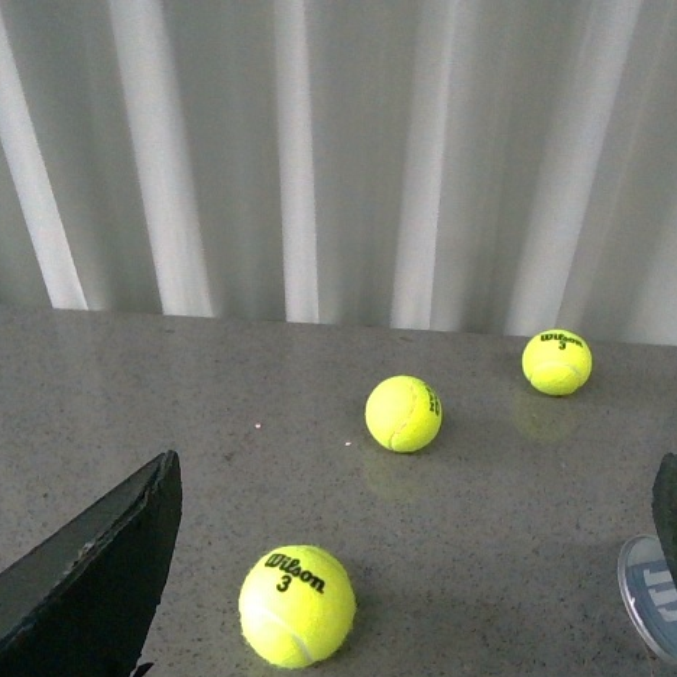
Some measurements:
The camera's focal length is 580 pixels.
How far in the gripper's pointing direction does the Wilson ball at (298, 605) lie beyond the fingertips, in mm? 129 mm ahead.
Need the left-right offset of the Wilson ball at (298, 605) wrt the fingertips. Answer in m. My estimate is 0.042 m left.
